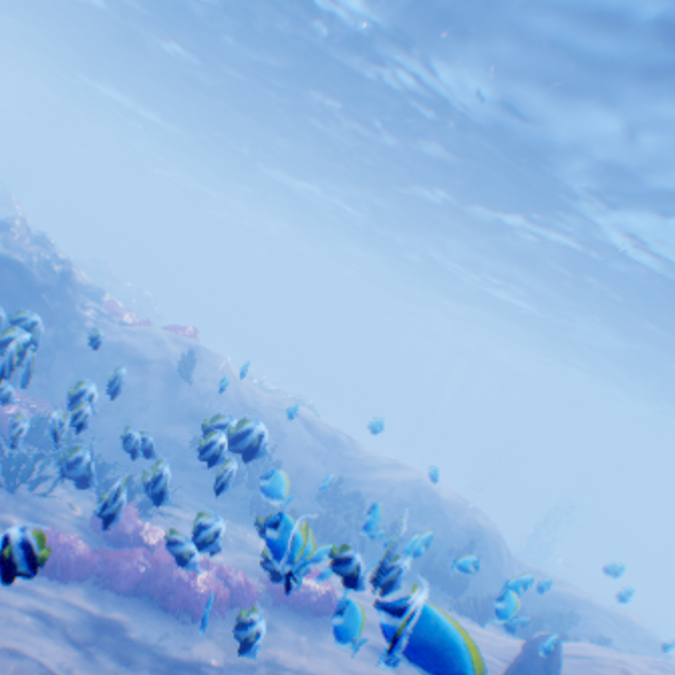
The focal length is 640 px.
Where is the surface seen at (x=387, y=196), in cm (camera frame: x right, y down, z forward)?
(202, -631, 3176)

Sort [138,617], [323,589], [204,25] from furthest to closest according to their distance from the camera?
1. [204,25]
2. [323,589]
3. [138,617]

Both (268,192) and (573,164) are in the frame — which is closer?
(573,164)

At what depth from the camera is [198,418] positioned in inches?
719

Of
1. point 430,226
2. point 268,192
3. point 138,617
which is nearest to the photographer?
point 138,617

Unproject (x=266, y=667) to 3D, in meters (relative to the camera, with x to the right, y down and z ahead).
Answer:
(-1.07, 5.03, 9.20)

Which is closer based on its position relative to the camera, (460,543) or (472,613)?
(472,613)

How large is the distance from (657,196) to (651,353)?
1801 cm

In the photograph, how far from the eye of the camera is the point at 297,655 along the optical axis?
9.81 m

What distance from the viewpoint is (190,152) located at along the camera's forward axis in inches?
1818

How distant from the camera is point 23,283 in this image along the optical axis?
1629 centimetres

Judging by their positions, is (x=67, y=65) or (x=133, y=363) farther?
(x=67, y=65)

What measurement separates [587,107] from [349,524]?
11.6 meters

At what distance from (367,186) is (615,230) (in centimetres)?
1241

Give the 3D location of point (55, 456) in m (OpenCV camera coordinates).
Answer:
(-6.21, 2.61, 13.14)

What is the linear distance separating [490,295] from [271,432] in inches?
969

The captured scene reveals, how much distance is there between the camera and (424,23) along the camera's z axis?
16434mm

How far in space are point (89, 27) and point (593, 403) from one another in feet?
171

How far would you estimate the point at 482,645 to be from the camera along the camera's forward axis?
12.1 metres

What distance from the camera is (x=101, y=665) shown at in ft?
25.6

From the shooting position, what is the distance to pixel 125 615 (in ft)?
30.1

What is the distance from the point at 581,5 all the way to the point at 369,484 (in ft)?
40.9

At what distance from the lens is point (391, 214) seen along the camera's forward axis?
34.5m
